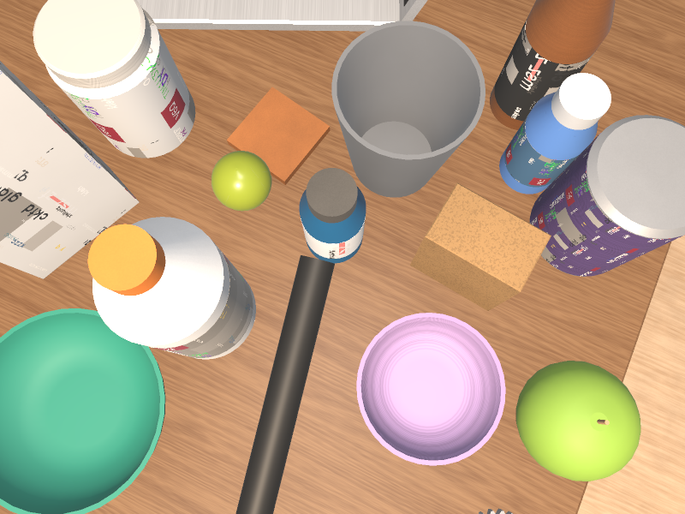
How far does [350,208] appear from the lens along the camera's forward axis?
0.33 meters

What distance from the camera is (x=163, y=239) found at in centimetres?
27.7

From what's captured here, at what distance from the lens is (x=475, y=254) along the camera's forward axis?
13.29 inches

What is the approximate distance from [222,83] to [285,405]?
260 millimetres

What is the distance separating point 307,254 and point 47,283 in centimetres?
19.0

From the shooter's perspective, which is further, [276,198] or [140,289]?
[276,198]

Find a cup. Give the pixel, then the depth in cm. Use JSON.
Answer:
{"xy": [405, 103], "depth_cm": 41.7}

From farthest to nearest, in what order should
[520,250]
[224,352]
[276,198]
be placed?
[276,198], [224,352], [520,250]

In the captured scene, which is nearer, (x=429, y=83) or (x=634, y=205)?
(x=634, y=205)

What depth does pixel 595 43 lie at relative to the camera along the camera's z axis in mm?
338

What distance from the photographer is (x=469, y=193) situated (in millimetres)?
347

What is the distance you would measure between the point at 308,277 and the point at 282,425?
0.291 ft

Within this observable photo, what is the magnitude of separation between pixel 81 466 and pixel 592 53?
0.42 meters

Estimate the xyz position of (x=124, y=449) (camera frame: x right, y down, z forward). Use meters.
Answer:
(-0.145, 0.128, 0.380)

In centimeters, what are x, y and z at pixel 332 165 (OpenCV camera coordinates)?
(-0.7, -6.9, 43.5)

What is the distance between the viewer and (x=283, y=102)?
1.442 feet

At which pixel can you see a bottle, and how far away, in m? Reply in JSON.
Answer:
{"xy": [555, 134], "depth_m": 0.349}

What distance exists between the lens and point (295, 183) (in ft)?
1.42

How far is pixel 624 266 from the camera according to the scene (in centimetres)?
41.6
